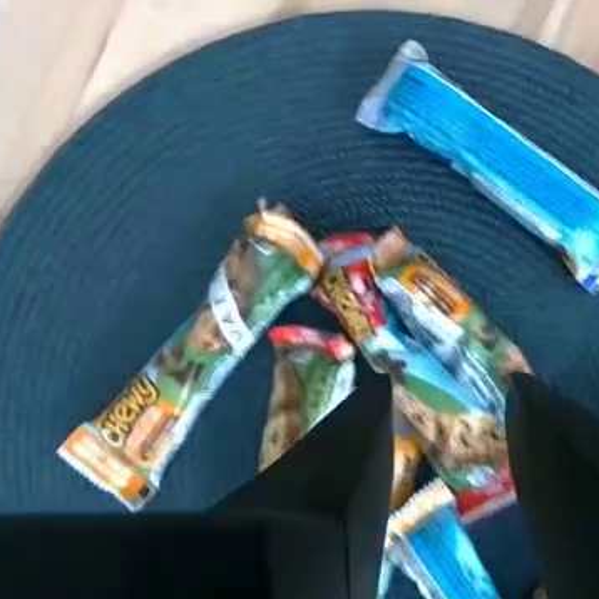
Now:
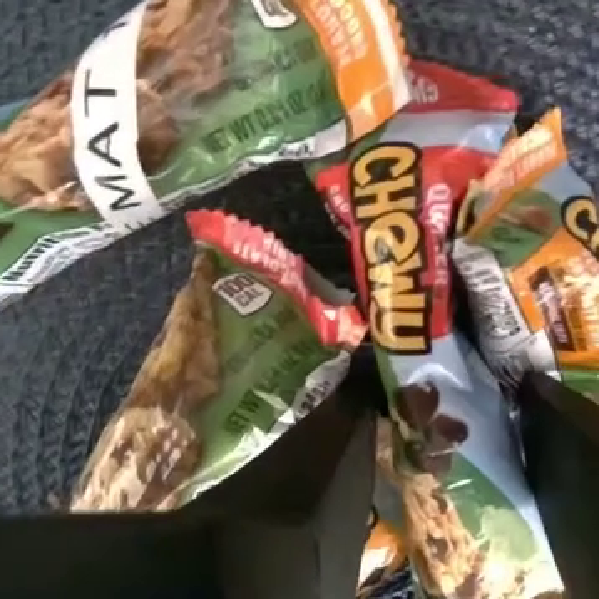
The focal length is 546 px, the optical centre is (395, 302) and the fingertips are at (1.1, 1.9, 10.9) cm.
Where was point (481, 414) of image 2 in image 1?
[413, 353]
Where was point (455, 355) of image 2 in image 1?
[388, 334]
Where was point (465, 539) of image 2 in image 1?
[427, 411]
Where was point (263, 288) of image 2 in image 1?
[305, 346]
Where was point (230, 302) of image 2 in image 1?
[296, 360]
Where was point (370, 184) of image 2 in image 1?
[330, 285]
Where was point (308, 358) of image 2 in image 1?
[334, 367]
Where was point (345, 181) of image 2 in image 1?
[322, 289]
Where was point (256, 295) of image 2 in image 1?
[306, 353]
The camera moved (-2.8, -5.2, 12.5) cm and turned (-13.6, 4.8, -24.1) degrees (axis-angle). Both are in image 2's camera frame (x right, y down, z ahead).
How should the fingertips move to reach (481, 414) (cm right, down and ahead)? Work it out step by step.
Match in image 1: (413, 353)
Lens distortion: small
Without the rotation = (413, 353) rotated by (13.6, -4.8, 24.1) degrees = (373, 220)
Parallax in y = 220 − 414 = -194 px
Pixels from centre = 220 − 302 = -82 px
Depth = (focal length × move down − pixels from centre × move ahead) / parallax = (546 × (-5.2) − (-82) × 12.5) / (-194) = (-2839.2 − (-1025)) / (-194) = -1814.2 / (-194) = 9.4 cm
Right of the camera = (x − centre x) × depth / focal length = (481 − 395) × 9.4 / 546 = 1.5 cm
Down from the camera = (y − centre y) × depth / focal length = (414 − 302) × 9.4 / 546 = 1.9 cm
From the fingertips = (right, down, depth) − fingertips = (1.5, 1.9, 9.4) − (1.1, 1.9, 10.9) = (0.4, 0.0, -1.5) cm
Between the fingers? yes
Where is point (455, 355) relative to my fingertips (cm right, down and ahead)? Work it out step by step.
Match in image 1: (388, 334)
Lens distortion: small
Without the rotation = (388, 334) rotated by (13.6, -4.8, 24.1) degrees = (357, 191)
Parallax in y = 191 − 355 = -164 px
Pixels from centre = 191 − 302 = -111 px
Depth = (focal length × move down − pixels from centre × move ahead) / parallax = (546 × (-5.2) − (-111) × 12.5) / (-164) = (-2839.2 − (-1387.5)) / (-164) = -1451.7 / (-164) = 8.9 cm
Right of the camera = (x − centre x) × depth / focal length = (455 − 395) × 8.9 / 546 = 1.0 cm
Down from the camera = (y − centre y) × depth / focal length = (355 − 302) × 8.9 / 546 = 0.9 cm
From the fingertips = (right, down, depth) − fingertips = (1.0, 0.9, 8.9) − (1.1, 1.9, 10.9) = (-0.1, -1.0, -2.0) cm
Between the fingers? maybe
